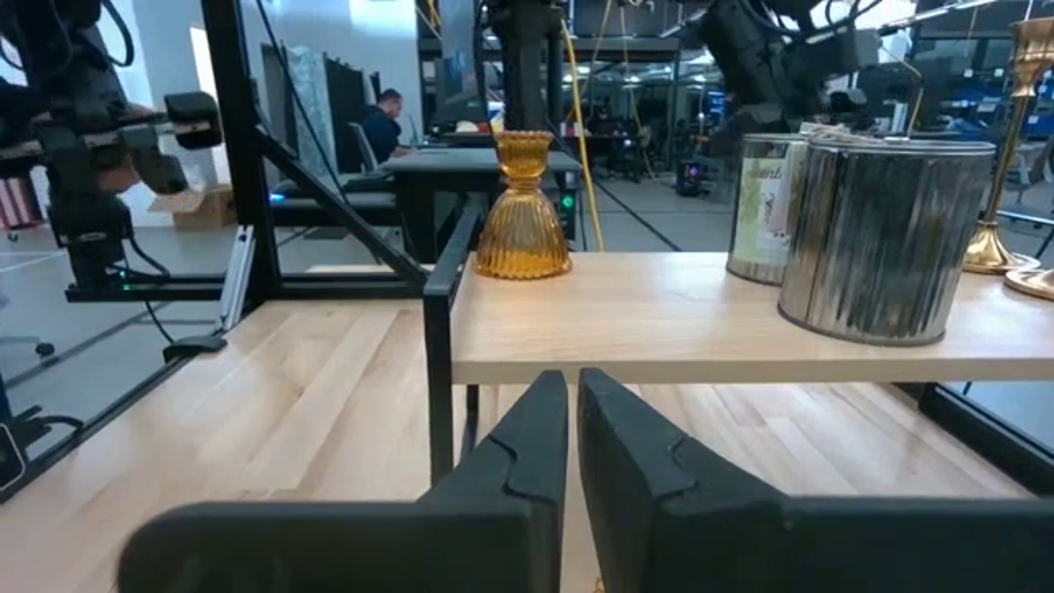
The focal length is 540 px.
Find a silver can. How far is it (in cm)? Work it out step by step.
Position in the image: (895, 190)
Edges: (864, 341), (904, 141)
Apparent size = sqrt((904 - 864)^2 + (341 - 141)^2) = 204 px
Actual size ≈ 9.3 cm
Depth = focal length * actual size / apparent size = 540 * 9.3 / 204 = 24.6 cm
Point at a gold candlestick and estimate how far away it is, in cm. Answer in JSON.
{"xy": [990, 257], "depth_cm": 37.3}
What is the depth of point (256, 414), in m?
0.474
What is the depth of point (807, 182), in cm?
26.8
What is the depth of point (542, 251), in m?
0.361
